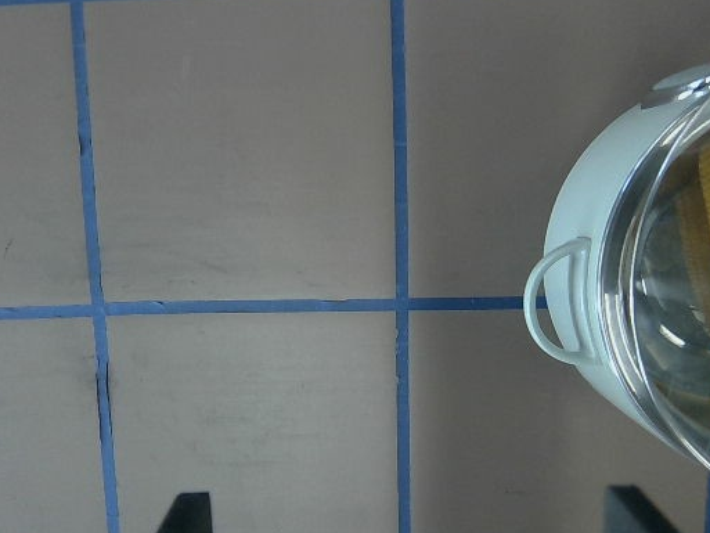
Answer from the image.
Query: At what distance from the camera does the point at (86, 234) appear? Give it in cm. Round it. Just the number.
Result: 50
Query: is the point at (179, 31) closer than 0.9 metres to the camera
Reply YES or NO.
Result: YES
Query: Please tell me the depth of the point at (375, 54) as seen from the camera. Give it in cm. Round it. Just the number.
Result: 47
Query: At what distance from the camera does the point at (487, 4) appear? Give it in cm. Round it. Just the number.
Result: 46
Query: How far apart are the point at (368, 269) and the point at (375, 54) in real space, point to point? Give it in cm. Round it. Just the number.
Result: 16
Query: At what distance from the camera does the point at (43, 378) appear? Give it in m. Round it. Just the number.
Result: 0.52
